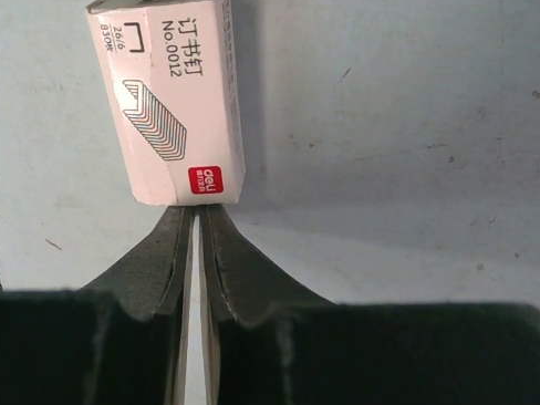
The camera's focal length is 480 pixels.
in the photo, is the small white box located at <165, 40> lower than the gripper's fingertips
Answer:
No.
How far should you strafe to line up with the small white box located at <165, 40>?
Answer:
6 mm to the left.
